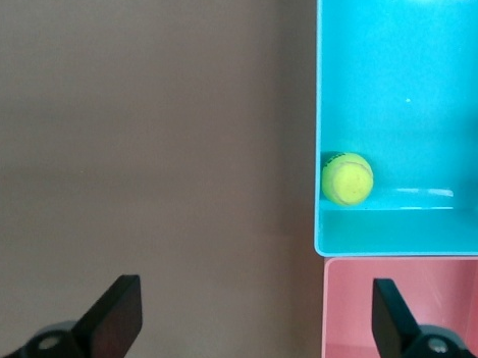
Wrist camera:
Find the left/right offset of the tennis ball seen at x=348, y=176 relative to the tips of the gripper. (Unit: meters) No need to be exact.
right by 0.09 meters
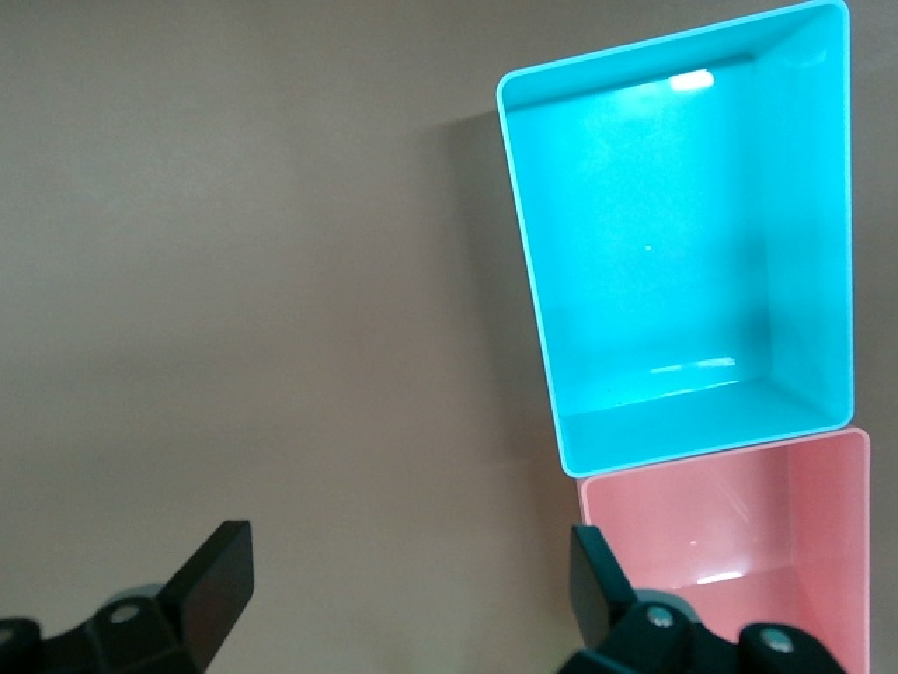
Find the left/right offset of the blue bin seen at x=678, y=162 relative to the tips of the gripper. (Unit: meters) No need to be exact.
right by 0.22 meters
